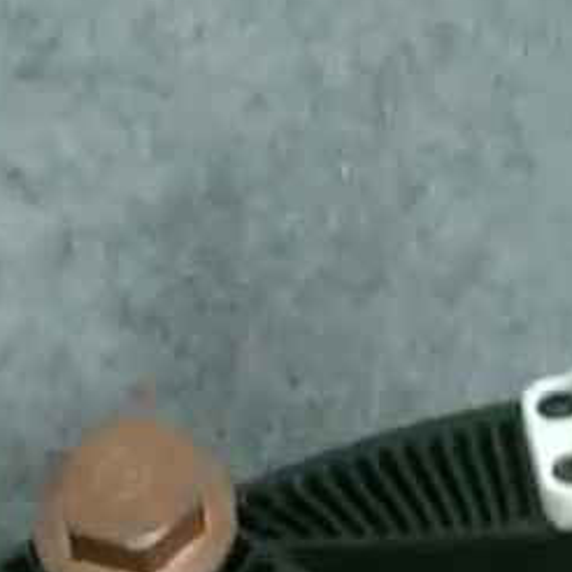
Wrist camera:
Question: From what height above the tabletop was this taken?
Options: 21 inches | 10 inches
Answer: 10 inches

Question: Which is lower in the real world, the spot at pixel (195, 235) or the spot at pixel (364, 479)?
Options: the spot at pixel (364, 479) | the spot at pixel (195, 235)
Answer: the spot at pixel (195, 235)

